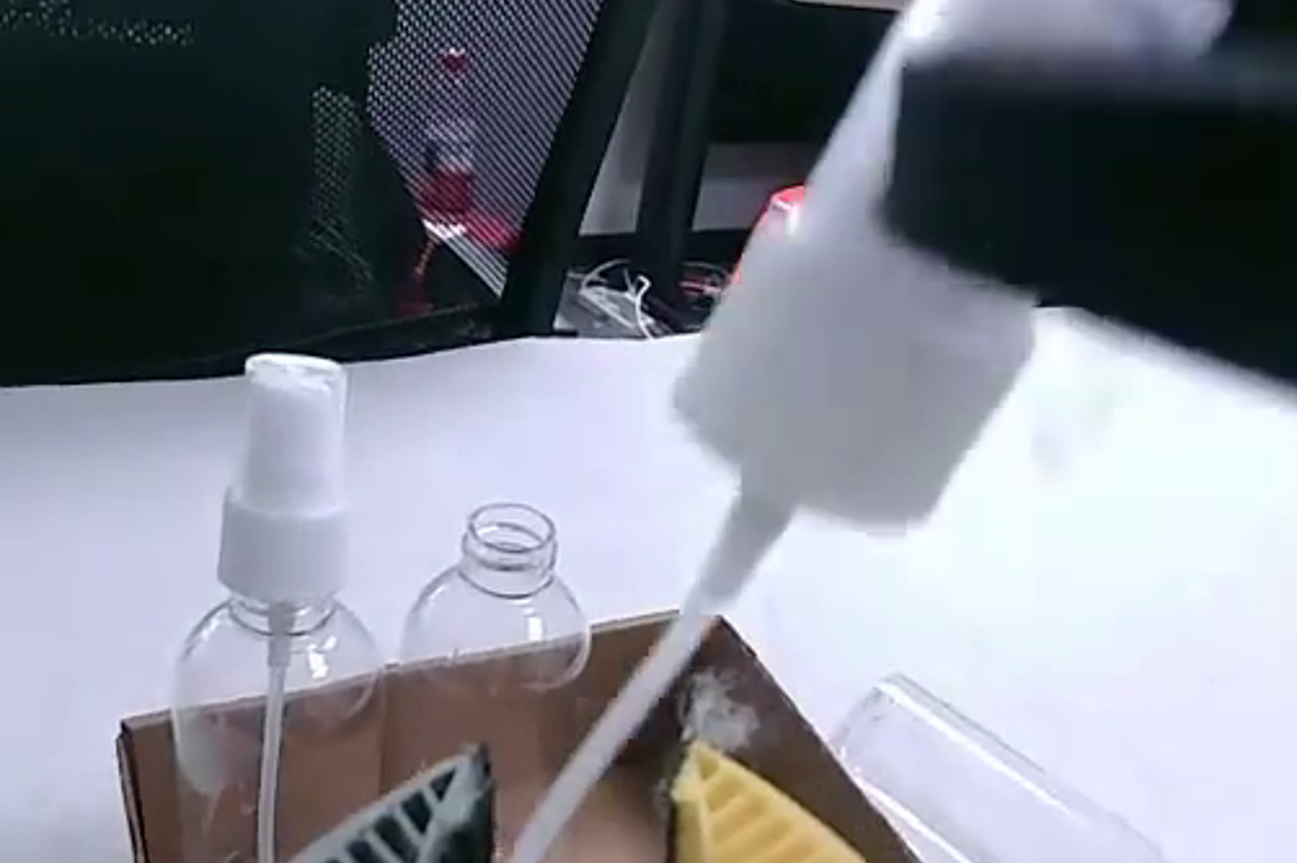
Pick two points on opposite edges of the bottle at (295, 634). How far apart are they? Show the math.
Actual size ≈ 3.5 cm
Endpoints: (188, 633), (369, 636)
Apparent size = √((369 − 188)² + (636 − 633)²) = 181 px
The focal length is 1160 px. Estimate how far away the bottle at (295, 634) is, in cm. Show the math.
Distance from the camera = focal length × actual size ÷ apparent size = 1160 × 3.5 ÷ 181 = 22.4 cm
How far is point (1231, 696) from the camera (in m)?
0.42
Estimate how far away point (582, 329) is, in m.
2.12
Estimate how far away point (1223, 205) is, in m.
0.06
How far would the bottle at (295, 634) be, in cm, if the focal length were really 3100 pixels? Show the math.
Distance from the camera = focal length × actual size ÷ apparent size = 3100 × 3.5 ÷ 181 = 59.9 cm
